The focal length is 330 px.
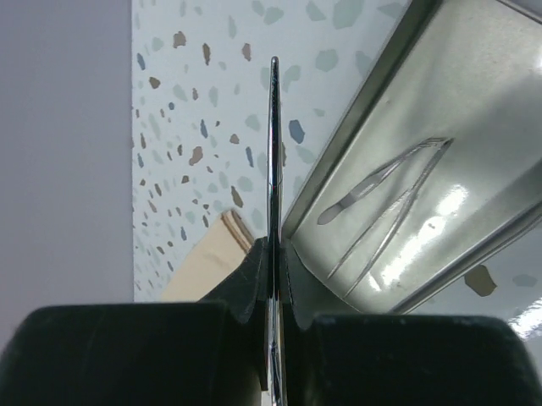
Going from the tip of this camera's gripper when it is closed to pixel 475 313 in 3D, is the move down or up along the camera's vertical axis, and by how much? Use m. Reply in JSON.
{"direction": "down", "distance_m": 0.038}

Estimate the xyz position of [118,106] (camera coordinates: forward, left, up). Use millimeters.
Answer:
(352, 169, 109)

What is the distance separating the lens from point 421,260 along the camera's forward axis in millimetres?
187

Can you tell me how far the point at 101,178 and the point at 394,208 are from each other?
35.1cm

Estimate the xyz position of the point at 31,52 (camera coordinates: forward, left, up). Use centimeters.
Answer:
(26.4, 19.8, 12.6)

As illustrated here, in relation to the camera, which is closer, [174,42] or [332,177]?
[332,177]

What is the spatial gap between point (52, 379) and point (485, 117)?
0.17 meters

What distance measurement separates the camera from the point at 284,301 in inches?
3.26

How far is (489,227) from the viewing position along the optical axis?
156mm

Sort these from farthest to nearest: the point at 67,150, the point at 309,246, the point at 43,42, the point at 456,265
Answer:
the point at 67,150 → the point at 43,42 → the point at 309,246 → the point at 456,265

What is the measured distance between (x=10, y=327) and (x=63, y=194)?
0.783ft

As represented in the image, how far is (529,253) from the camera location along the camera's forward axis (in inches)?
5.86

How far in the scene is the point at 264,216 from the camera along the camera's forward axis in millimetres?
270

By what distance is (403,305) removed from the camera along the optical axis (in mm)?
207

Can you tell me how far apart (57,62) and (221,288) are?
298mm

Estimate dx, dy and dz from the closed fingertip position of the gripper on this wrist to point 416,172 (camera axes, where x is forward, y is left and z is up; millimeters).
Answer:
(21, -72, 36)

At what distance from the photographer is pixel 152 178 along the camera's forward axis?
38.9cm

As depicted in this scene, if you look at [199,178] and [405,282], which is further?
[199,178]

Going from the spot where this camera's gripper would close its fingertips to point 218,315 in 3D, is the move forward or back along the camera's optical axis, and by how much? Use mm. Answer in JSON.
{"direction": "back", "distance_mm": 112}

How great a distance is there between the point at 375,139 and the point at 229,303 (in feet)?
0.43

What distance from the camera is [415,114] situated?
0.16 meters

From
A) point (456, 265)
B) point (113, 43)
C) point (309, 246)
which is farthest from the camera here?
point (113, 43)

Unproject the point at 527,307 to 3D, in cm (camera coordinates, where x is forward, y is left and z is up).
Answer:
(15.8, -12.0, -4.8)

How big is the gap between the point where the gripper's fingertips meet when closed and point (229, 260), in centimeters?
17.6

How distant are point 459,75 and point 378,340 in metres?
0.15

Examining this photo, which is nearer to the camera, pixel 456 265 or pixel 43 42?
pixel 456 265

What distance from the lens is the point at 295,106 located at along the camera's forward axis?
209mm
